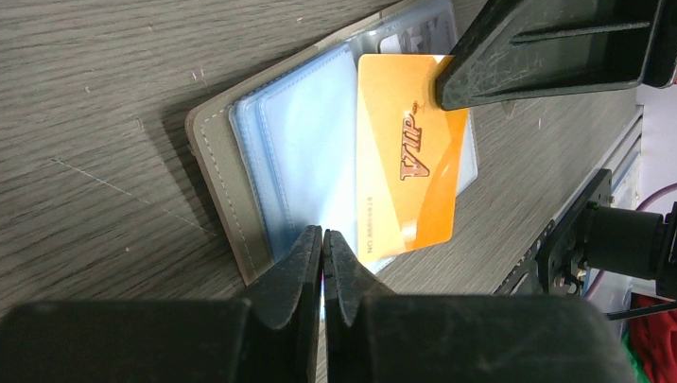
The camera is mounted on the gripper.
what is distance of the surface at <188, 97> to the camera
11.9 centimetres
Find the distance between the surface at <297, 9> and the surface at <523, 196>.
24.1 centimetres
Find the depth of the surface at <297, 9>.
14.3 centimetres
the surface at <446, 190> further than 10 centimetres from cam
yes
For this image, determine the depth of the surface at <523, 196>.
31.5 centimetres
